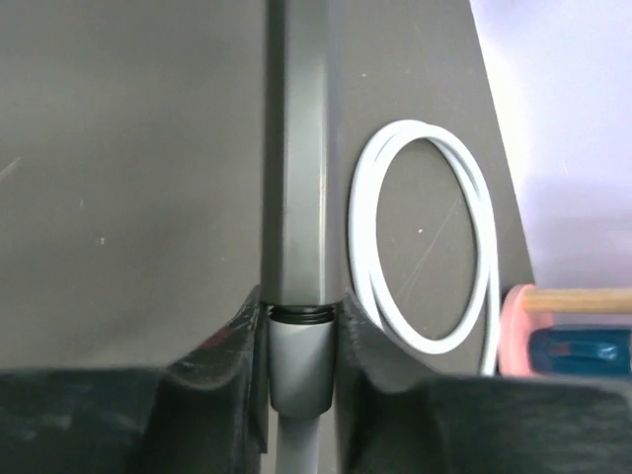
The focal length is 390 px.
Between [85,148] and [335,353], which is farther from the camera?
[85,148]

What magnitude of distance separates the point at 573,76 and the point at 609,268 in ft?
0.964

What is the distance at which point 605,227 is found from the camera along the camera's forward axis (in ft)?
1.898

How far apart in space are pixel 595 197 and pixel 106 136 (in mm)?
651

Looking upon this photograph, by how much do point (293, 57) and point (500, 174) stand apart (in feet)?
1.832

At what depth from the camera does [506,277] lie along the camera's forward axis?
55.3cm

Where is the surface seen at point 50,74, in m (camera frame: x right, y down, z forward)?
(-0.134, -0.084, 0.194)

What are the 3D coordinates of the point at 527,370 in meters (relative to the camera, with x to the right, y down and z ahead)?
(0.275, 0.169, 0.497)

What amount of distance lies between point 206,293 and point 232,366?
17.1 cm

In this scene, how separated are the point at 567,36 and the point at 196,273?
2.018 ft

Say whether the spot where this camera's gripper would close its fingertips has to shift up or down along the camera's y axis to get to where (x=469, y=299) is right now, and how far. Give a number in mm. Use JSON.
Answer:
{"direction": "down", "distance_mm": 52}

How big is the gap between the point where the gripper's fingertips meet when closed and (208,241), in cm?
11.5

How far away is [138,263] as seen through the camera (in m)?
0.212

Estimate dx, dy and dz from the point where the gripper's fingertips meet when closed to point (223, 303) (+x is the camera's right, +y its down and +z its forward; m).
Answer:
(-0.055, 0.020, 0.096)

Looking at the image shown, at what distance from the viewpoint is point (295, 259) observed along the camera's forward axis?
10.6cm

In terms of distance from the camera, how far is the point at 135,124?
0.220 m

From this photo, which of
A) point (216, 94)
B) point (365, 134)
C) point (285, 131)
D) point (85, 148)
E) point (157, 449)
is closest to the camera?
point (157, 449)

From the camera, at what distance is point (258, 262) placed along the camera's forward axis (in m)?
0.266

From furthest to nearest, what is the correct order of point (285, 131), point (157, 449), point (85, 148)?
point (85, 148)
point (285, 131)
point (157, 449)

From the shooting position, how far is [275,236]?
10.7 cm

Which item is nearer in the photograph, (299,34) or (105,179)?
(299,34)

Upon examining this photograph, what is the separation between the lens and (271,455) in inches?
9.92

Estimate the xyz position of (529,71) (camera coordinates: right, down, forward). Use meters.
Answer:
(0.328, -0.259, 0.586)

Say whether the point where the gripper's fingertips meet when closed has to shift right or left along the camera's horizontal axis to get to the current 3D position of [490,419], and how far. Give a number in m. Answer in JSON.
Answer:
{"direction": "right", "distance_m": 0.018}

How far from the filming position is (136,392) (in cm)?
3.9

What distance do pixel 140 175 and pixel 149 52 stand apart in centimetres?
7.6

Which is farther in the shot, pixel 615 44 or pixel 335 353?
pixel 615 44
